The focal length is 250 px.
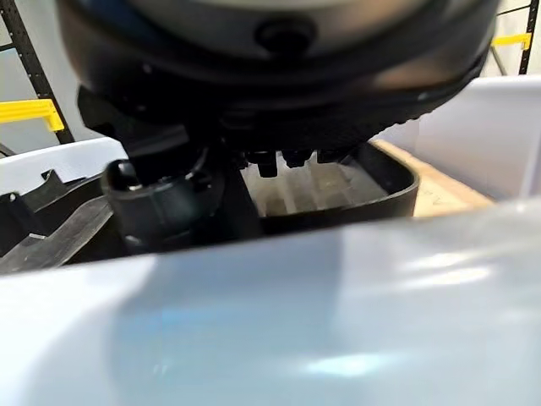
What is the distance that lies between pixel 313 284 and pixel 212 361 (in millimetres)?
21

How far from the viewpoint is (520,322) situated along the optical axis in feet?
0.125

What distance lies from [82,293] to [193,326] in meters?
0.024

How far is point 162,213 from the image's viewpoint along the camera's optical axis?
0.177 feet

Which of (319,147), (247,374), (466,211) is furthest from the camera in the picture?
(466,211)

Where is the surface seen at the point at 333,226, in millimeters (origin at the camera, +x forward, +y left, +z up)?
(96, -24, -6)

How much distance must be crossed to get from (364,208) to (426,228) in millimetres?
52

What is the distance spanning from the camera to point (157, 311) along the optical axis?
4.4 centimetres

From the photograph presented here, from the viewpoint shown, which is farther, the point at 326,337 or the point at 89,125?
the point at 89,125

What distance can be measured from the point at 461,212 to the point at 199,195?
108 mm

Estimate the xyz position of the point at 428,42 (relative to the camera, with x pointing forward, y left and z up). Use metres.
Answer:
(0.042, -0.026, 0.027)

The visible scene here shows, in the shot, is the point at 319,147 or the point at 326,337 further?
the point at 319,147

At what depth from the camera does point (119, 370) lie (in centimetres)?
3.9

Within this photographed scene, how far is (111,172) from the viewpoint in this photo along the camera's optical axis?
6.7 centimetres

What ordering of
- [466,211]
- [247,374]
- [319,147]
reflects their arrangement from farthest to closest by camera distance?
[466,211] > [319,147] > [247,374]

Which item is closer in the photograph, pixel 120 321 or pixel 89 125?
pixel 120 321

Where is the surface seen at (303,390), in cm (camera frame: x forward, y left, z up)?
(3.4, -0.4, -2.4)

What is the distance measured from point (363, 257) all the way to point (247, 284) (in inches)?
0.92

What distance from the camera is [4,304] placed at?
4.9cm

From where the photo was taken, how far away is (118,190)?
0.181ft

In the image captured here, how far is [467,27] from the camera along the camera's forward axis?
0.044 metres

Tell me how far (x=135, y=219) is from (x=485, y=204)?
0.756 ft

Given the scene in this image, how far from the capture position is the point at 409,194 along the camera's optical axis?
12.6 cm
